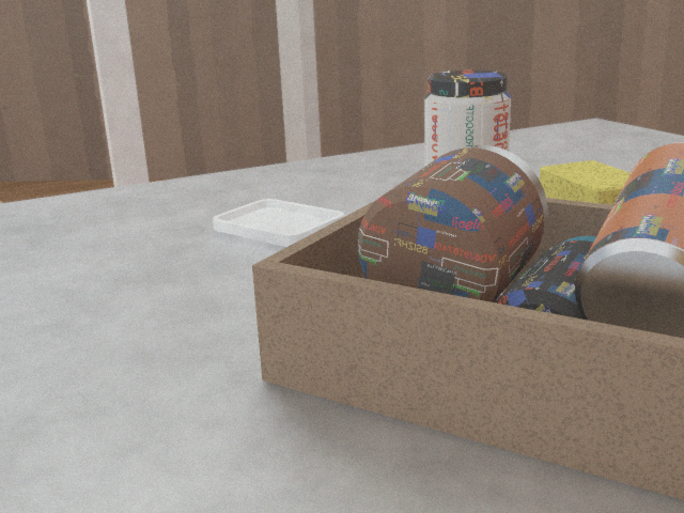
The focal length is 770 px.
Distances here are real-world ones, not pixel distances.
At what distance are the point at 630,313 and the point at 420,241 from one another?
0.371 ft

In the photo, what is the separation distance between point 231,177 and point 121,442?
22.41 inches

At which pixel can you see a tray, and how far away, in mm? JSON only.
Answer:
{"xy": [275, 221], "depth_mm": 760}

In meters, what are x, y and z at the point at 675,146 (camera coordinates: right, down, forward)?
(0.186, -0.061, 0.423)

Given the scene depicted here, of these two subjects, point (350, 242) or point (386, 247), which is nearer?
point (386, 247)

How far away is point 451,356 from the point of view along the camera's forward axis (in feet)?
1.273

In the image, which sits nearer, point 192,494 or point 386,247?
point 192,494

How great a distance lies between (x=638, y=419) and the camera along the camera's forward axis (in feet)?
1.132

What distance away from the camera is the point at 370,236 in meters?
0.430

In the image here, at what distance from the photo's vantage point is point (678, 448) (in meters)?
0.340

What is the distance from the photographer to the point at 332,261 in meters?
0.497

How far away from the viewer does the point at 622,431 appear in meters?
0.351

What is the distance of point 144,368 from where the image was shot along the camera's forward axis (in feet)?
1.610

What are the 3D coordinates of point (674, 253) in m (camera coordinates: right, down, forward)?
(0.148, -0.001, 0.338)

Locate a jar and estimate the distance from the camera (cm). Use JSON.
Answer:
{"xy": [456, 224], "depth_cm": 39.8}

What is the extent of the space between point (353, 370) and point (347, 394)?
0.017 meters

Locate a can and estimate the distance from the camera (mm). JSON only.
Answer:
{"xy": [668, 244], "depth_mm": 340}

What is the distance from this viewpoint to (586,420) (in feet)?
1.179

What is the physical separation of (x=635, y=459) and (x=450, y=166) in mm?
183
